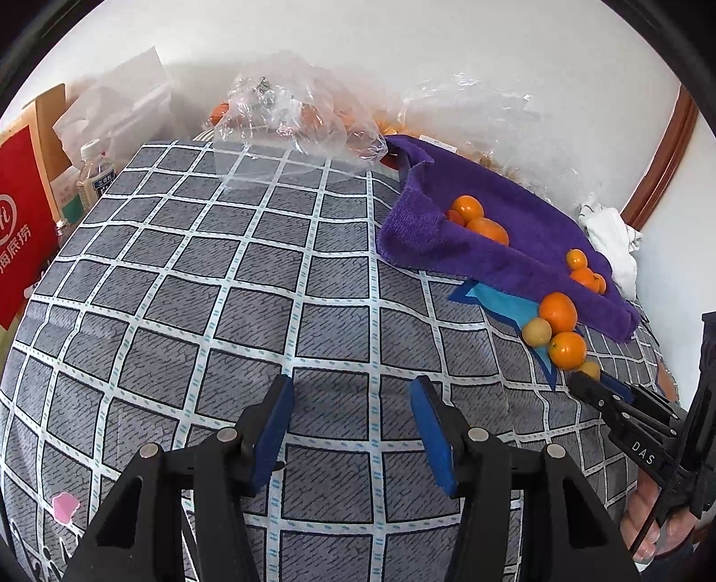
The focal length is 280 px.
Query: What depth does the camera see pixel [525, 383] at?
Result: 15.7 centimetres or so.
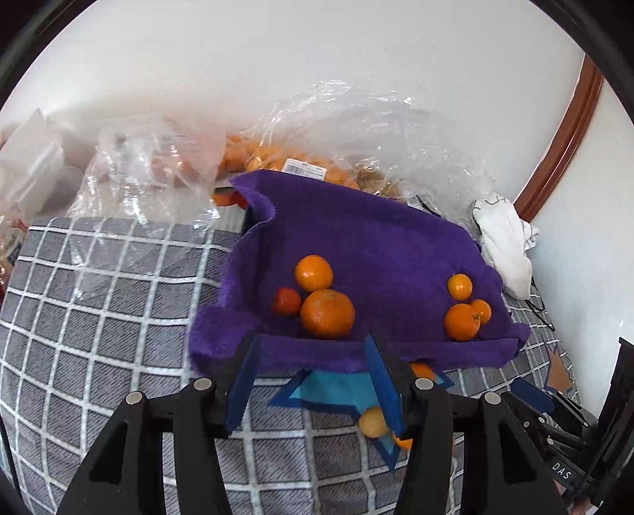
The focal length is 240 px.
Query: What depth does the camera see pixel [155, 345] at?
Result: 14.8 centimetres or so.
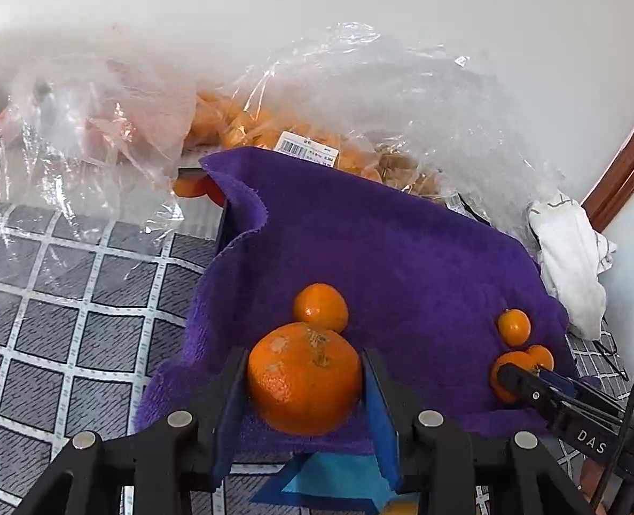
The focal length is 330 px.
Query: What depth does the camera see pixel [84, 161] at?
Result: 17.8 centimetres or so.
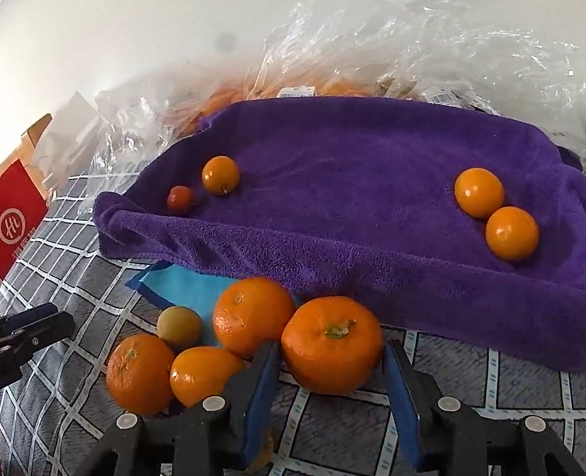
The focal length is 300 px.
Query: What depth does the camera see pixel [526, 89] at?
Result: 23.9 centimetres or so.
